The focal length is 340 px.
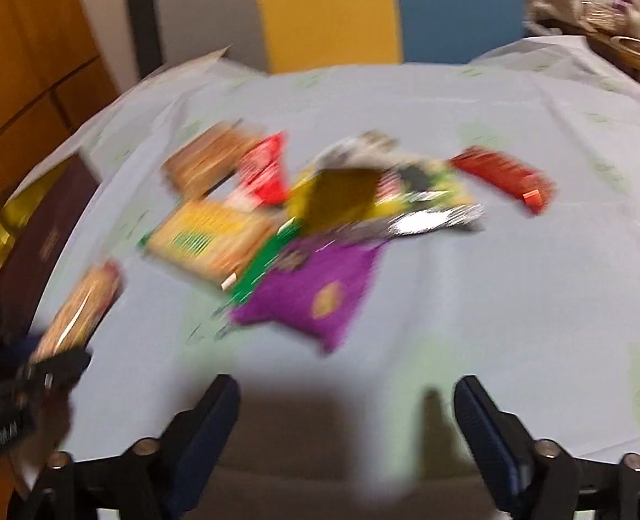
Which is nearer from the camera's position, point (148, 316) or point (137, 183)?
point (148, 316)

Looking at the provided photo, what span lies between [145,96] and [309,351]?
0.598 meters

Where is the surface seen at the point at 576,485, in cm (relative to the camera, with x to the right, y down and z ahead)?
(5.6, 4.9, 4.5)

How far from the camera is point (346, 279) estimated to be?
0.148 metres

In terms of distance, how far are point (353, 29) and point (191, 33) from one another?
0.510 metres

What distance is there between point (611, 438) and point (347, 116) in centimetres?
32.6

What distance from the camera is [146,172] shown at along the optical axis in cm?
31.8

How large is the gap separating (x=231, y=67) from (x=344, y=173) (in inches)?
29.49

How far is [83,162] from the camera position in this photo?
317 mm

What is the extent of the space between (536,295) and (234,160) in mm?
236

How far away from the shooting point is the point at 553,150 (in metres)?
0.233

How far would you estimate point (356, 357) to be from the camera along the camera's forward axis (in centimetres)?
14.9

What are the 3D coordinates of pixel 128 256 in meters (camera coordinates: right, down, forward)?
(-0.147, -0.005, 0.231)

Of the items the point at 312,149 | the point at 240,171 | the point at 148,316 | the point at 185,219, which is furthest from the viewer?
the point at 312,149

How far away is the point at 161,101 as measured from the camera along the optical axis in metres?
0.490

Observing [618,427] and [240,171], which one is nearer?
[618,427]

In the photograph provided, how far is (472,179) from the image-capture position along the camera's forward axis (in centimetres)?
22.0

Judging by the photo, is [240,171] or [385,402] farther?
[240,171]

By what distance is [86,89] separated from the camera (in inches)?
41.78

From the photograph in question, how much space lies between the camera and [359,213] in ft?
0.614

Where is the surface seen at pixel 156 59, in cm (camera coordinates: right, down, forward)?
(-60.9, -74.4, 97.7)

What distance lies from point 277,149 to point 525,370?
229 mm

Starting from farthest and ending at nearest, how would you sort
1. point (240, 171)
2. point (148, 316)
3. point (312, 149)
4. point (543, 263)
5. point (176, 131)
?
point (176, 131), point (312, 149), point (240, 171), point (148, 316), point (543, 263)
